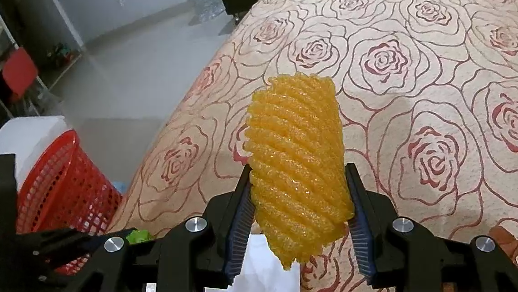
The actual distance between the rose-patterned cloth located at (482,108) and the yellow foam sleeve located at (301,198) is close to 21.6cm.
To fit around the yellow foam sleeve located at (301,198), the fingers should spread 3.8cm.
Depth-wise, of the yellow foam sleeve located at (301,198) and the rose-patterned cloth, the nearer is the yellow foam sleeve.
